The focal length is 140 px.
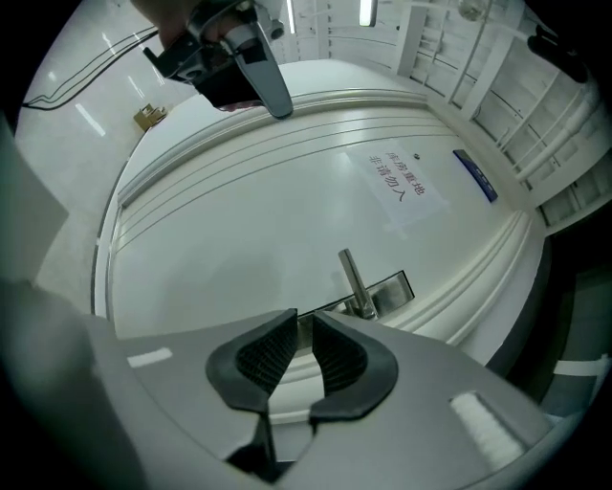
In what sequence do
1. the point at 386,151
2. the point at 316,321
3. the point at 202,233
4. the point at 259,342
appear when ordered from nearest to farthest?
the point at 259,342 < the point at 316,321 < the point at 202,233 < the point at 386,151

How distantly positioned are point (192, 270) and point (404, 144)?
0.841 m

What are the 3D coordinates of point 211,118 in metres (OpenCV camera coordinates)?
(-0.482, -0.629, 0.531)

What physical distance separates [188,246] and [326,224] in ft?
1.323

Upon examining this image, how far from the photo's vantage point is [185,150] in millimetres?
482

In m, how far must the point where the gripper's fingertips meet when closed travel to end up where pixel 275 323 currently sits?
0.030

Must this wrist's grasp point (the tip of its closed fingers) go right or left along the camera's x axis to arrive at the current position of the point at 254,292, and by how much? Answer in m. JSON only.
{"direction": "left", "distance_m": 0.110}

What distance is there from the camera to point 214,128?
0.489 metres

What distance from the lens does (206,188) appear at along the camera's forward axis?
0.431 meters

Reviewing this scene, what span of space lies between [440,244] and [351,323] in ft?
1.362

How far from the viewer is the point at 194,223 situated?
1.271 ft

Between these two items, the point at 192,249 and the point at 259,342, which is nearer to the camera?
the point at 259,342

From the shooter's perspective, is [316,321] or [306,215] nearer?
[316,321]

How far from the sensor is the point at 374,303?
0.928ft

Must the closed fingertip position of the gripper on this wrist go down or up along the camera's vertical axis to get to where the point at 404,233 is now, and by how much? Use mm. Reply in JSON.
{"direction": "up", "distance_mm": 70}

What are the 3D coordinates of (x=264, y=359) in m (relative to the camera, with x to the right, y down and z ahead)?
(-0.023, 0.067, 0.066)

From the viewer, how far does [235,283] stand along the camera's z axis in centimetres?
32.1

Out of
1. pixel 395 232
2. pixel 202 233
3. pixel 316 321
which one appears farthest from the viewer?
pixel 202 233

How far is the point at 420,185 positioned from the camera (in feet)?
1.239

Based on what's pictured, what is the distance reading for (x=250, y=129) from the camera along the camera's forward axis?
51.4 centimetres

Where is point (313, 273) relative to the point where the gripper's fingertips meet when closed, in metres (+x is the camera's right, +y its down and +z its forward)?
(0.024, 0.020, 0.212)

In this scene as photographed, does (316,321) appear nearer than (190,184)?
Yes

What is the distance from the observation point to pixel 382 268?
1.022 ft

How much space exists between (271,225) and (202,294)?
0.257 metres

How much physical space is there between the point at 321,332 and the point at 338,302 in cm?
21.4

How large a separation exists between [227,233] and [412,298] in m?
0.495

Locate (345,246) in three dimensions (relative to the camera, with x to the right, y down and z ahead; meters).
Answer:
(0.094, 0.014, 0.334)
